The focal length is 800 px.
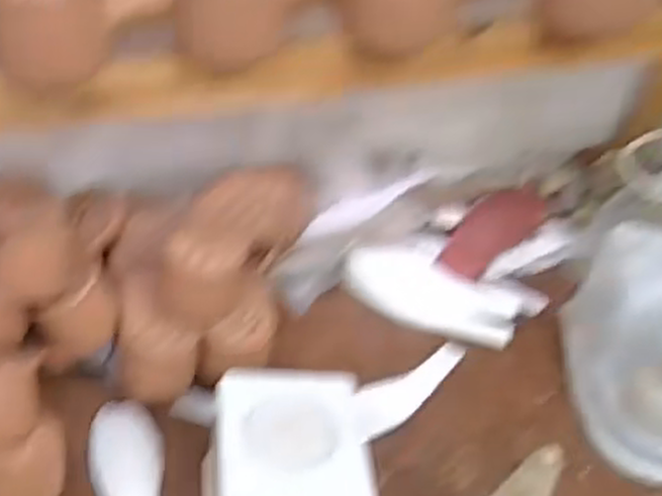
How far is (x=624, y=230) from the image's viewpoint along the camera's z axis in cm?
77.7

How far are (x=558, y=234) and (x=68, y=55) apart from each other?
63.3cm

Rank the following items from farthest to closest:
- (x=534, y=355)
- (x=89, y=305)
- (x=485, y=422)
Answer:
(x=534, y=355)
(x=485, y=422)
(x=89, y=305)

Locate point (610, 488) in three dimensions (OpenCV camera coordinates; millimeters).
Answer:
(224, 199, 704)

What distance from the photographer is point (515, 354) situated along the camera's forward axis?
0.82 metres

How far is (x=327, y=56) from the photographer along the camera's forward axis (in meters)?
0.52

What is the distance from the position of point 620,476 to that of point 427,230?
317mm

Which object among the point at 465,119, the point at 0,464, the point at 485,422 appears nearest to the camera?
the point at 0,464

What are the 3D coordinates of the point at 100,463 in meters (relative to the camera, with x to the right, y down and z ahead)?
(-0.185, 0.174, 0.616)

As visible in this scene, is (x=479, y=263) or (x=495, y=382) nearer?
(x=495, y=382)

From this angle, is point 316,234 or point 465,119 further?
point 465,119

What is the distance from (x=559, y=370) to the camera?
2.656 feet

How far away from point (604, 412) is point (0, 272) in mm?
521

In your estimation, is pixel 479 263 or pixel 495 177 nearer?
pixel 479 263

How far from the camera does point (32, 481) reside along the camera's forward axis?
1.779 ft

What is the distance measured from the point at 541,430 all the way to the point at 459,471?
9.6cm

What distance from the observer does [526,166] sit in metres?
1.03

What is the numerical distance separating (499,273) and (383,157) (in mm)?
186

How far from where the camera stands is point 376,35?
0.52 m

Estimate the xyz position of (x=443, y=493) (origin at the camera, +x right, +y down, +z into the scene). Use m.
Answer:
(0.089, 0.203, 0.679)

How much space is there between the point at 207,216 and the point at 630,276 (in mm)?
375

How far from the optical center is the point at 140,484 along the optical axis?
610 millimetres

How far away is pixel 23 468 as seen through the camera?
21.13 inches
